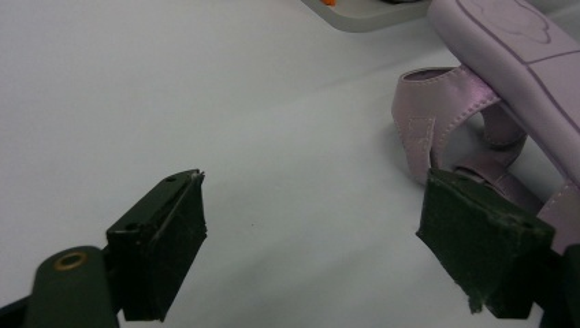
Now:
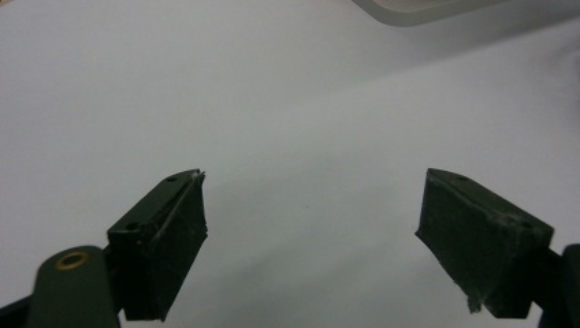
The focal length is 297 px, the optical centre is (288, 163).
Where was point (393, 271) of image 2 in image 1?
[337, 291]
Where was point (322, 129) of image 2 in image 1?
[272, 143]
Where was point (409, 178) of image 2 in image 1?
[358, 192]
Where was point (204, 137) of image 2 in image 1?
[148, 156]
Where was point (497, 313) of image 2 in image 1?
on the gripper
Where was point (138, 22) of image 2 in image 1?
[85, 32]
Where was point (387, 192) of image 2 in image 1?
[335, 207]
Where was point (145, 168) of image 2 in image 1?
[82, 193]
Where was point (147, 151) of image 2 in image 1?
[85, 173]
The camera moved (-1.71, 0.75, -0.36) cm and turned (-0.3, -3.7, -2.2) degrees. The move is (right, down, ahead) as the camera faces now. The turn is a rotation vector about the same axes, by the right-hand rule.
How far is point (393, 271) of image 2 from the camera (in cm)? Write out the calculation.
In image 1: (337, 291)
Lens distortion: small
Corrected for the turn = (337, 291) rotated by (0.3, 3.7, 2.2) degrees = (352, 293)
Disparity in x = 352 - 393 = -41 px
Pixels from centre = 352 - 288 = 64 px
Depth = (focal length * move right - pixels from centre * move ahead) / disparity = (297 * (-1.71) - 64 * (-0.36)) / (-41) = (-507.87 - (-23.04)) / (-41) = -484.83 / (-41) = 11.8 cm
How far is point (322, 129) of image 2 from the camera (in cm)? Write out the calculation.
In image 1: (272, 143)
Lens distortion: small
Corrected for the turn = (272, 143) rotated by (0.3, 3.7, 2.2) degrees = (292, 141)
Disparity in x = 292 - 322 = -30 px
Pixels from centre = 292 - 288 = 4 px
Depth = (focal length * move right - pixels from centre * move ahead) / disparity = (297 * (-1.71) - 4 * (-0.36)) / (-30) = (-507.87 - (-1.44)) / (-30) = -506.43 / (-30) = 16.9 cm
